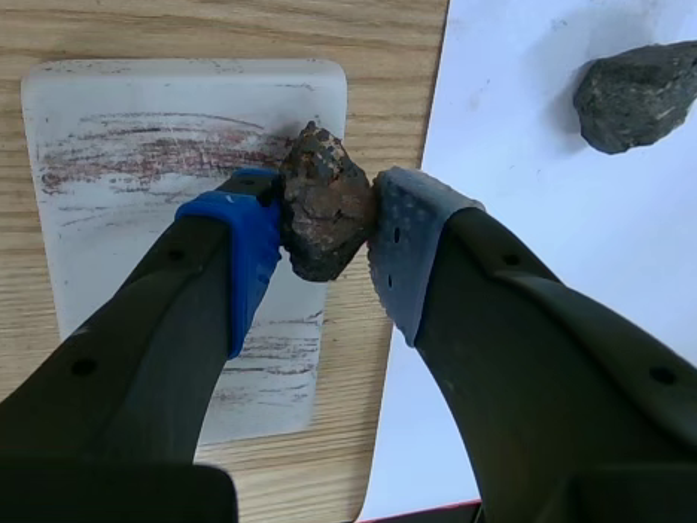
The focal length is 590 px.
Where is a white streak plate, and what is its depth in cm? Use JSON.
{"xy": [119, 124], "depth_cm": 11.0}
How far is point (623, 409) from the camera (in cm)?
7.2
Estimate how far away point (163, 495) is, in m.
0.050
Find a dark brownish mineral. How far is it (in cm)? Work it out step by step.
Pixel: (326, 201)
Edges: (282, 202), (376, 202)
Apparent size = 376 - 282 = 94 px
Physical size ≈ 2.3 cm
Depth = focal length · physical size / apparent size = 590 · 2.3 / 94 = 14.4 cm
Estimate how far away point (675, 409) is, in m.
0.069
